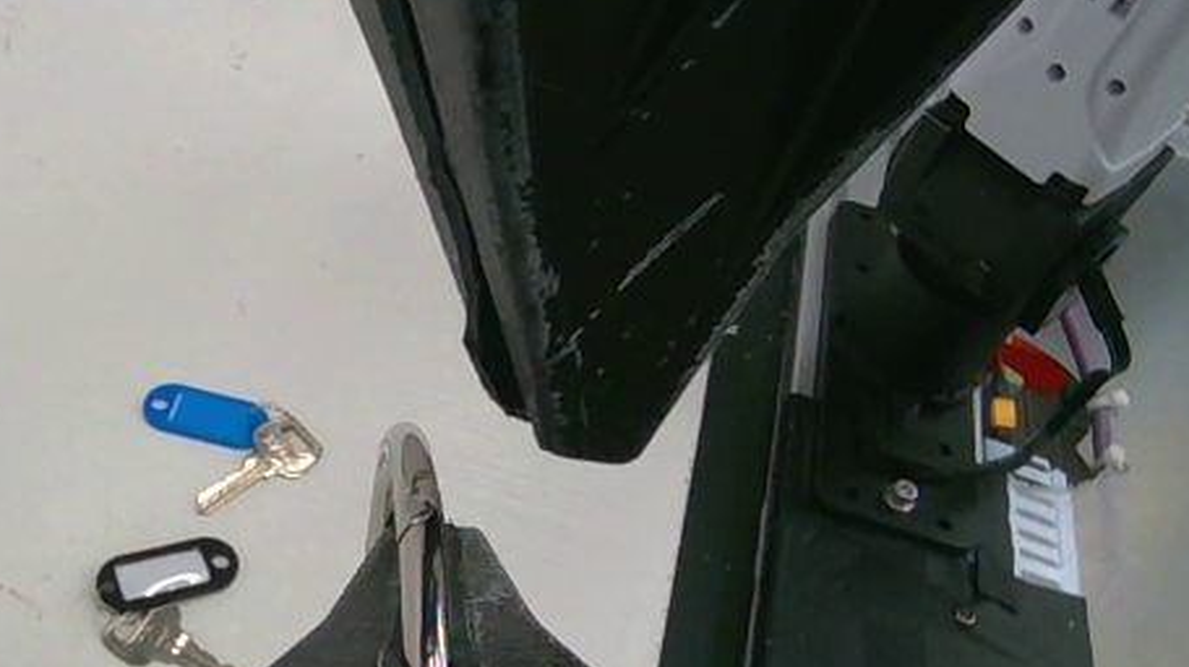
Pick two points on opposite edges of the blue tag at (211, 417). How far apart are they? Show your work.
Physical size ≈ 4.2 cm
Edges: (148, 402), (254, 428)
Apparent size = √((254 - 148)² + (428 - 402)²) = 109 px
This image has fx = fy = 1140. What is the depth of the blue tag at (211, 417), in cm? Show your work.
Distance from the camera = focal length × physical size / apparent size = 1140 × 4.2 / 109 = 43.9 cm
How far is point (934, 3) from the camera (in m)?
0.090
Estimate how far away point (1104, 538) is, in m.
0.480
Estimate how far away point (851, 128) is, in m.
0.097
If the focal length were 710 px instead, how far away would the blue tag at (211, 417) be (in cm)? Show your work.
Distance from the camera = focal length × physical size / apparent size = 710 × 4.2 / 109 = 27.4 cm
